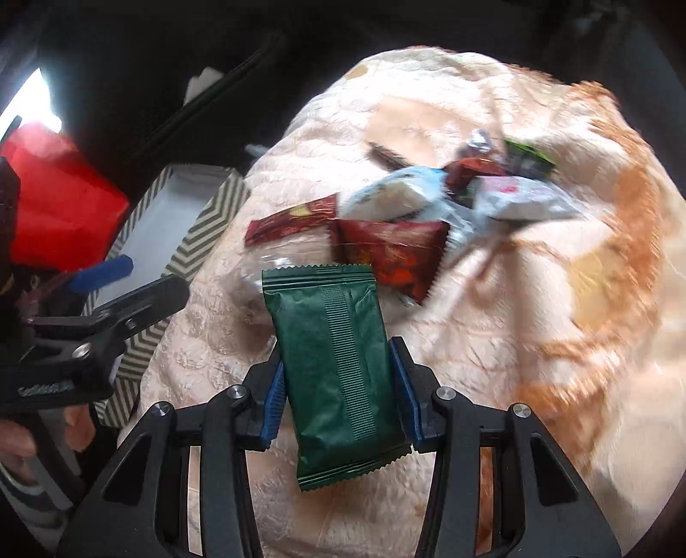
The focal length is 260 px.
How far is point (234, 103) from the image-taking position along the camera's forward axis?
1.325 feet

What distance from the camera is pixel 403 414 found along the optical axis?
84mm

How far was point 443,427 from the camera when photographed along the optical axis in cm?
6.5

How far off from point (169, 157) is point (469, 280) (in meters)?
0.478

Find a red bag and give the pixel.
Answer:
(59, 201)

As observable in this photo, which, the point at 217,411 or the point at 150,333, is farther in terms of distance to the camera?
the point at 150,333

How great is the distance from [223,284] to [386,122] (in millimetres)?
246

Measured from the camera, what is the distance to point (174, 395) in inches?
6.51

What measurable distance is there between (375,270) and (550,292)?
92 mm

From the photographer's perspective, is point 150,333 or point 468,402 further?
point 150,333

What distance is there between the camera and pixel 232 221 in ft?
0.799

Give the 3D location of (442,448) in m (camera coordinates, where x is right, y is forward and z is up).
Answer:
(0.030, 0.061, -0.049)

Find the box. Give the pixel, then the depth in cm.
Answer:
[202, 222], 22.1 cm

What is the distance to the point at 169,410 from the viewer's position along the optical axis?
64 millimetres

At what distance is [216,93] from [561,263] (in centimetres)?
54.2

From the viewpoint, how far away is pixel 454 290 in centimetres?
13.3

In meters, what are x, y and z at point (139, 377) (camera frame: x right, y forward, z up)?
(-0.212, 0.205, -0.104)

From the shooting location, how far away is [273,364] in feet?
0.314

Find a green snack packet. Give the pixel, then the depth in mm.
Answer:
[332,365], 99 mm

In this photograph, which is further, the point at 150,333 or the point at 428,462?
the point at 150,333
